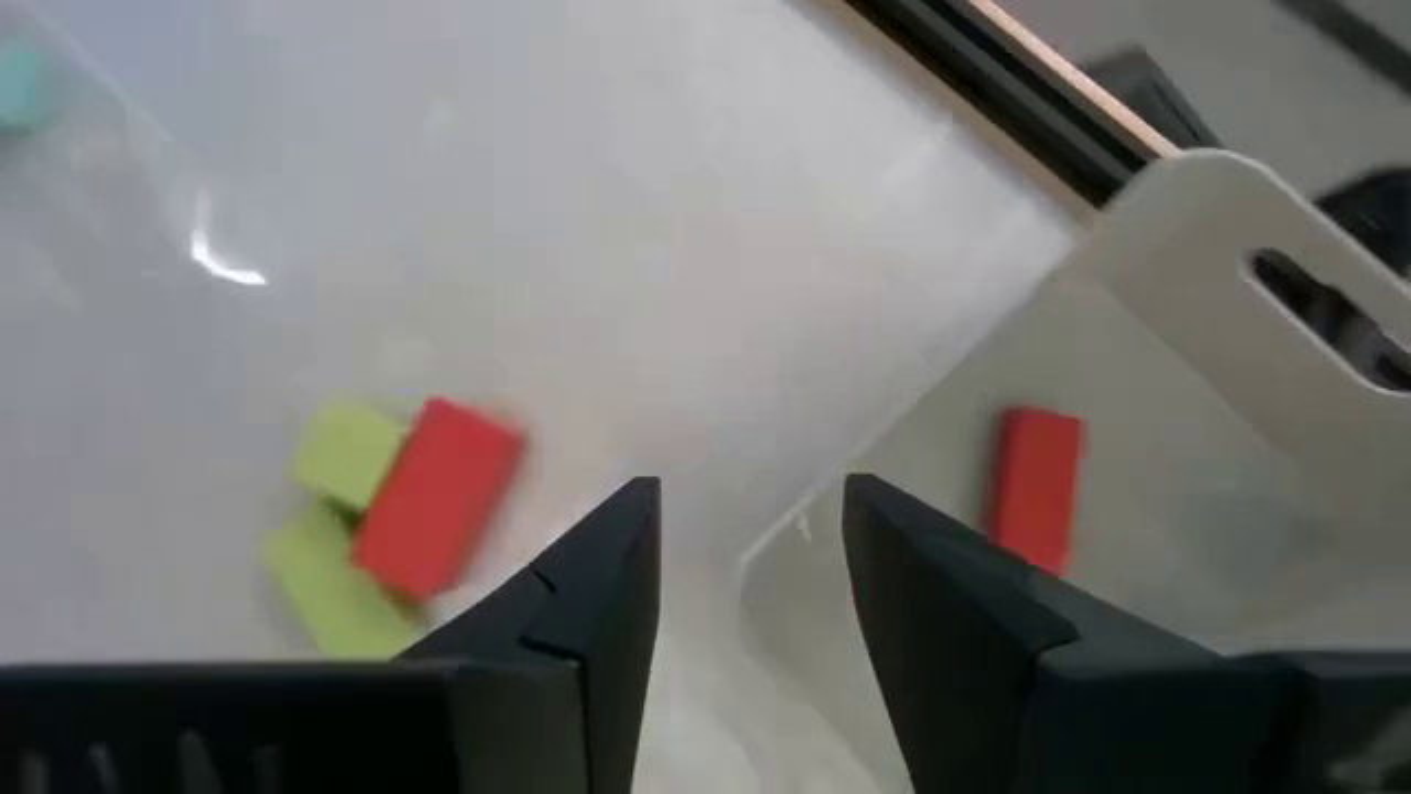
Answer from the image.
Which way, right or left, should the red block near <457, 459> be shifted to be centred horizontally in the image?
Answer:
right
To get to the red block near <457, 459>, what vertical direction in the photo does the yellow-green block near <360, 625> need to move in?
Answer:
up
Based on the image, is the red block near <457, 459> less than 6 cm across?
Answer:
yes
With the gripper camera fixed, should the yellow-green block near <360, 625> be shifted right or left to centre it horizontally?
Answer:
right
